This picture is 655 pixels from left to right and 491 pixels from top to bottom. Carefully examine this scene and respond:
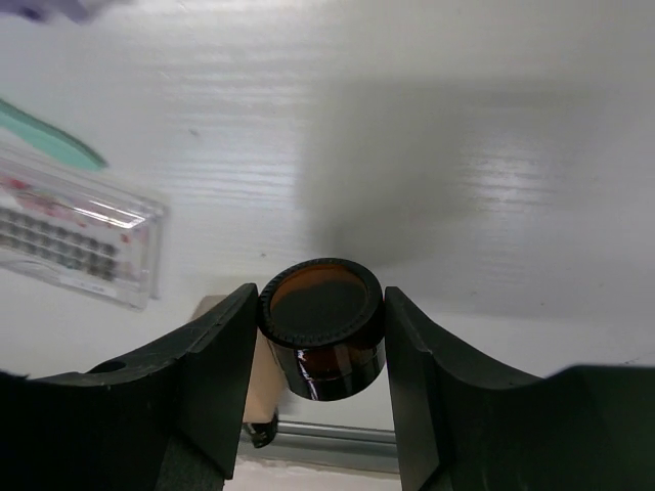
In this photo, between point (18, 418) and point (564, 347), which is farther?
point (564, 347)

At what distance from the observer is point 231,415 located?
105mm

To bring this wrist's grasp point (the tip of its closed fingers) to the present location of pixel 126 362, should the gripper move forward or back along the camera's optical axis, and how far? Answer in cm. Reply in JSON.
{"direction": "back", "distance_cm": 7.1}

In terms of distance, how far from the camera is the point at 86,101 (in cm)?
15.8

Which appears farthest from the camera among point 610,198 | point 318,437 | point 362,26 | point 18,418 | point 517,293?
point 318,437

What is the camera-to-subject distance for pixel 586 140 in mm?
143

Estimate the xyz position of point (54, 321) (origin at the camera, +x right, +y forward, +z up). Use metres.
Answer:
(-0.169, 0.238, -0.047)

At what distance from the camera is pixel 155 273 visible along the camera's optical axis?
0.675ft

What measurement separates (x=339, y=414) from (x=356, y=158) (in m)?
0.174

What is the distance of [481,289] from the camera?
186mm

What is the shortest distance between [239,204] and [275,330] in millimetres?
68

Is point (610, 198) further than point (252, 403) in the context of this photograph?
No

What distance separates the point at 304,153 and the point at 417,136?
44mm

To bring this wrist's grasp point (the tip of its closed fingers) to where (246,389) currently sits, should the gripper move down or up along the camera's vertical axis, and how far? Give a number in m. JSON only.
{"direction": "down", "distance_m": 0.026}

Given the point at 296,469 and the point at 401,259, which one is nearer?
the point at 401,259

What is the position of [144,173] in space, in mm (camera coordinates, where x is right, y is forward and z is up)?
(-83, 173, 30)

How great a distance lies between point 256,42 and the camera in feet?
0.454

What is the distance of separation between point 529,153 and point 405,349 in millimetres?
97

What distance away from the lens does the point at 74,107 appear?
0.160m

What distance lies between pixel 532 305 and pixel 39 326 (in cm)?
28.1

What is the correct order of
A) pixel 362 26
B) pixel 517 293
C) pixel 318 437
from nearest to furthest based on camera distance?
pixel 362 26, pixel 517 293, pixel 318 437

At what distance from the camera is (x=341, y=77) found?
141 mm

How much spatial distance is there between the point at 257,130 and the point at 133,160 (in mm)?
58

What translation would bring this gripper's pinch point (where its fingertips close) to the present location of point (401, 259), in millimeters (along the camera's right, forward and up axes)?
(35, 33, 12)

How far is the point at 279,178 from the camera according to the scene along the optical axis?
16.7 centimetres

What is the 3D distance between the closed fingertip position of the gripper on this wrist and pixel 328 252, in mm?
39

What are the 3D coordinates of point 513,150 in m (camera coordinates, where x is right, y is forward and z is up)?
(0.066, 0.149, 0.034)
